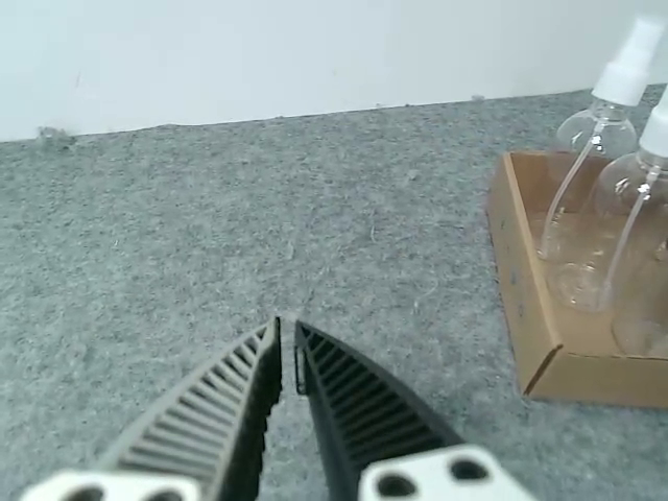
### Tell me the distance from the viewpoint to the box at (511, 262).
11.5 in

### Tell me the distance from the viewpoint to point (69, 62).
16.0 in

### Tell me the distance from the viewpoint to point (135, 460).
3.1 in

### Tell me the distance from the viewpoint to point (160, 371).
10.7 in

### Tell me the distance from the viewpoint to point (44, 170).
15.3 in

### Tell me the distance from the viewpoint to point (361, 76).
17.7 in

